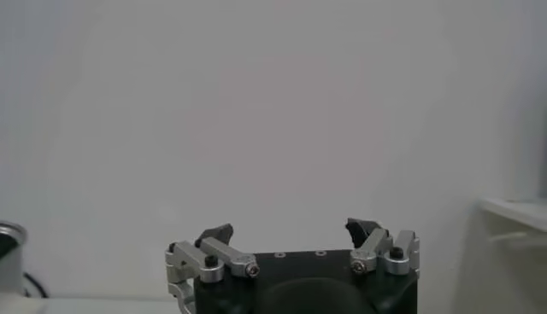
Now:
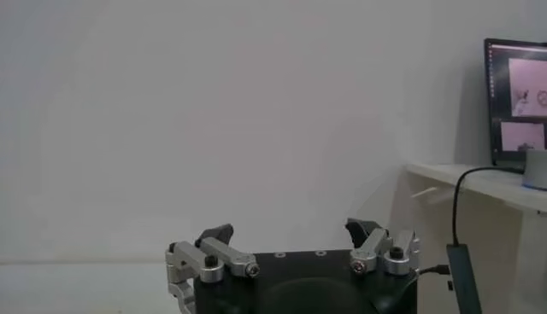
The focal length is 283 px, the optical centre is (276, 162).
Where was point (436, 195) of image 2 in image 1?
[522, 241]
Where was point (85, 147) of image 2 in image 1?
[141, 184]
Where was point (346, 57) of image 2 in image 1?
[409, 86]
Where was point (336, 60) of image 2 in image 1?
[398, 89]
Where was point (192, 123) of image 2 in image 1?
[245, 159]
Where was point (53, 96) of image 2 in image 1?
[113, 135]
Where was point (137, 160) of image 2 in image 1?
[190, 198]
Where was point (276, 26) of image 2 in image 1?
[332, 57]
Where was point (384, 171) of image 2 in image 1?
[454, 210]
